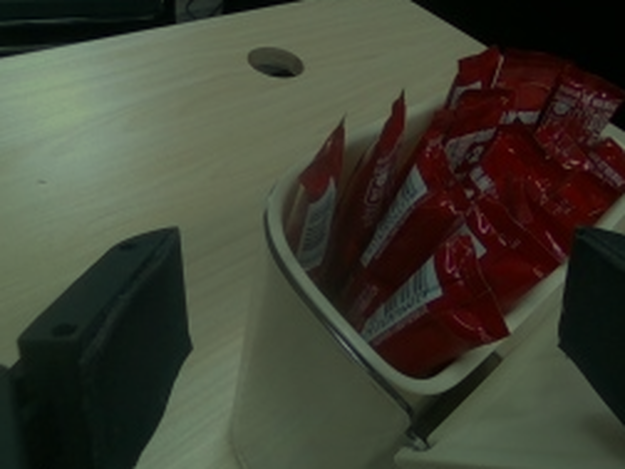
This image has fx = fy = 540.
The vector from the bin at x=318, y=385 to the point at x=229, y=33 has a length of 0.409 m.
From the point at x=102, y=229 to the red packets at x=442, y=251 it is 0.225 m.
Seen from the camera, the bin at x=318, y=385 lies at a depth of 0.142 m.
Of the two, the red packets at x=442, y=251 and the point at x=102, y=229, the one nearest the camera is the red packets at x=442, y=251.
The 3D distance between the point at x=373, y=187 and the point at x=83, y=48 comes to 0.350 m.
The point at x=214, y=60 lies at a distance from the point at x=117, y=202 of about 0.180 m.
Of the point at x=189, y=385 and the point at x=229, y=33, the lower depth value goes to the point at x=189, y=385.
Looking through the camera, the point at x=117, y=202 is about 0.317 m away.
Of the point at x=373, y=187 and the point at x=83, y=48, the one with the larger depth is the point at x=83, y=48.
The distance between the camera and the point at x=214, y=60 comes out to 0.442 m.
